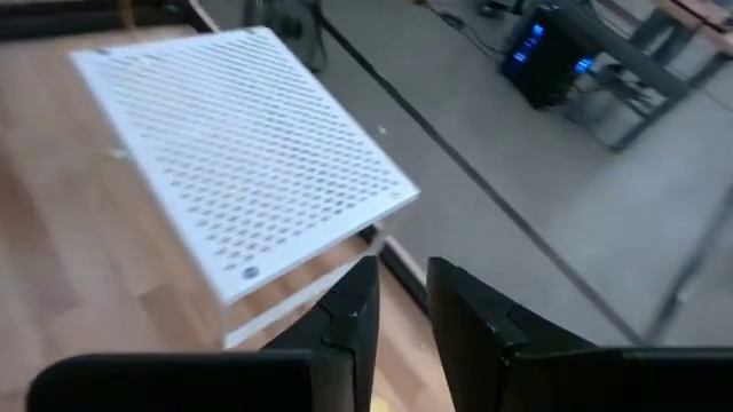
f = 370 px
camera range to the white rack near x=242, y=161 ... 36.3 cm
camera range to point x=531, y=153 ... 251.1 cm
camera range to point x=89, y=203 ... 45.0 cm
